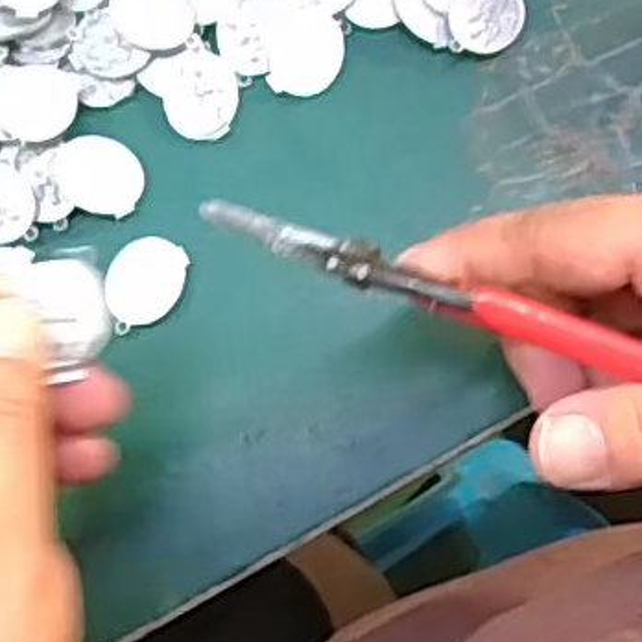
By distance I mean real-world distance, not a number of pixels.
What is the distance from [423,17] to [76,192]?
0.113 metres

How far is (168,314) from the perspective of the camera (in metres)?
0.303

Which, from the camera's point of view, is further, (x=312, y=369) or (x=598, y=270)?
(x=312, y=369)

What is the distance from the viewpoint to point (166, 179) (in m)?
0.308

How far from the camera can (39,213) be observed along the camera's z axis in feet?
1.000

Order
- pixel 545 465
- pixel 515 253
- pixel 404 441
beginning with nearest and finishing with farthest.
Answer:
pixel 545 465
pixel 515 253
pixel 404 441

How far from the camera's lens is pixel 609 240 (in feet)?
0.746

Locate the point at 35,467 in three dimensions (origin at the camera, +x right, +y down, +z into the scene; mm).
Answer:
(-56, 29, 212)

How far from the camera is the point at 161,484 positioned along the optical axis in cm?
29.8

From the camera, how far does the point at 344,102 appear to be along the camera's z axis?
0.311m

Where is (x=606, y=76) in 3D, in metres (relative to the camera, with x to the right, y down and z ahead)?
(0.084, -0.072, 0.306)

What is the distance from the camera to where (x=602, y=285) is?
23.2 centimetres

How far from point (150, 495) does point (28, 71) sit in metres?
0.126

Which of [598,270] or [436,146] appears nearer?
[598,270]

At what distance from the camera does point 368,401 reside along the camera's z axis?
11.60 inches

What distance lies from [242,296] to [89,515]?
0.240 feet

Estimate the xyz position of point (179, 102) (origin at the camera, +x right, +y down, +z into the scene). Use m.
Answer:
(-0.041, -0.064, 0.309)

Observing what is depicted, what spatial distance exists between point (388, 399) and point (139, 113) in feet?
0.366

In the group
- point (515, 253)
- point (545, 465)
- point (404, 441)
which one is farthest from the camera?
point (404, 441)

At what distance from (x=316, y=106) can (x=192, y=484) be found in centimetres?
11.5

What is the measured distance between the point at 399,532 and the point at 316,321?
0.596 meters

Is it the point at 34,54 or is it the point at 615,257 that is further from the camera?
the point at 34,54

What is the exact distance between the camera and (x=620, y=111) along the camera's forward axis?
30.4 centimetres
